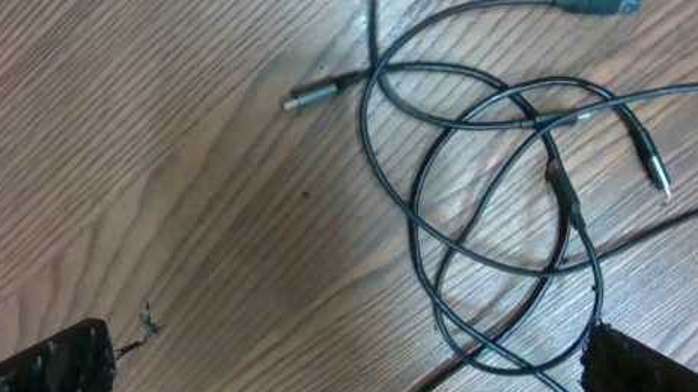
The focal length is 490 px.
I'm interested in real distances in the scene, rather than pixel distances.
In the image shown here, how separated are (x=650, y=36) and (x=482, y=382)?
8.93 inches

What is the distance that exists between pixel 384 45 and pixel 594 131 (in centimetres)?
13.0

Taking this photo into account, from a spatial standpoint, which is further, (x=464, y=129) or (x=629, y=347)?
(x=464, y=129)

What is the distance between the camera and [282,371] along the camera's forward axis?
12.09 inches

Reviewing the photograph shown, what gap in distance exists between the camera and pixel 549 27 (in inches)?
10.29

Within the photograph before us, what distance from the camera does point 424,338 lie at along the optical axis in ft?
0.996

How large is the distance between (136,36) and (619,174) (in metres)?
0.282

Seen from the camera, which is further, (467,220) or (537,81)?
(467,220)

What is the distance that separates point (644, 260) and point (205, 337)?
0.270m

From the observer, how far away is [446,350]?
30.6 cm

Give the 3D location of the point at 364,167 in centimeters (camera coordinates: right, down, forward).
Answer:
(0.9, -1.6, 27.8)

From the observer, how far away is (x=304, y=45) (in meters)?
0.262

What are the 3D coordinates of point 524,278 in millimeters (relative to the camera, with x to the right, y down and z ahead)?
(106, 50, 295)

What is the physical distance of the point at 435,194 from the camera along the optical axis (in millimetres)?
282

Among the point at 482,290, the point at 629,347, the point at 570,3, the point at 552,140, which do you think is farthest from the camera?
the point at 482,290

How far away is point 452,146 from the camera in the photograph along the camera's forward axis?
0.904 feet

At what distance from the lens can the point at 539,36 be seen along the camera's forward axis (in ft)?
0.860

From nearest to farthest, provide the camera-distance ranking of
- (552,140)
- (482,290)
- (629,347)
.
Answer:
(629,347) → (552,140) → (482,290)

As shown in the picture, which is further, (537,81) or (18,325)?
(18,325)

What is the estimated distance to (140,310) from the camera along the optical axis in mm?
296

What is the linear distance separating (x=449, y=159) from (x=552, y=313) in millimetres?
117

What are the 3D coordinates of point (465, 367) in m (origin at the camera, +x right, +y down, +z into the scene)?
(0.073, 0.107, 0.308)

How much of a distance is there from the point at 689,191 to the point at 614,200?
0.149ft
